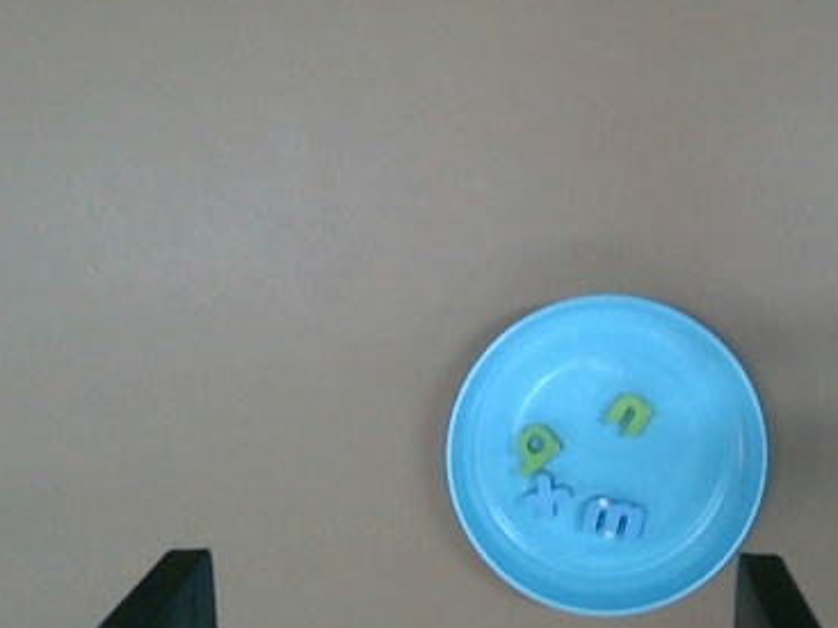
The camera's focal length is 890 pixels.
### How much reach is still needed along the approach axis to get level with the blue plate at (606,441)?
Still 0.401 m.

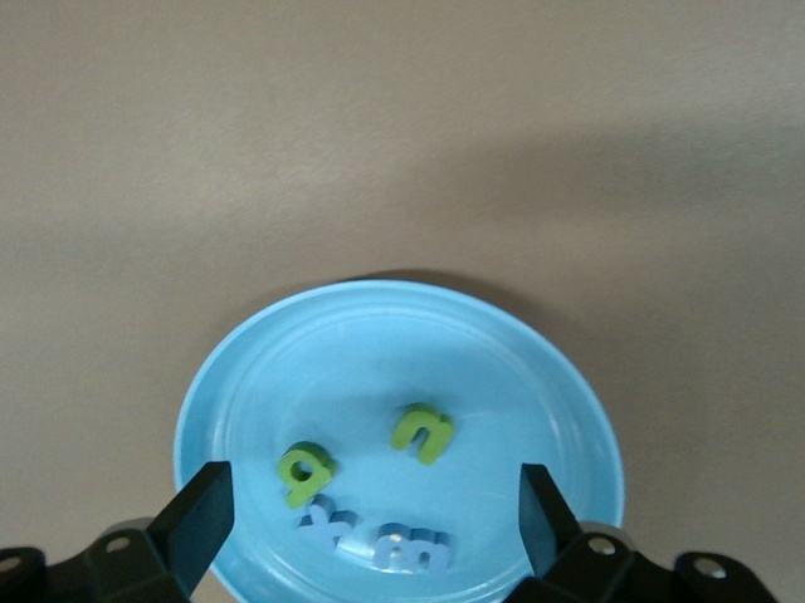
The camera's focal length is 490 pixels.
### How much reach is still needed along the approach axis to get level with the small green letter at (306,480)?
Still 0.068 m.

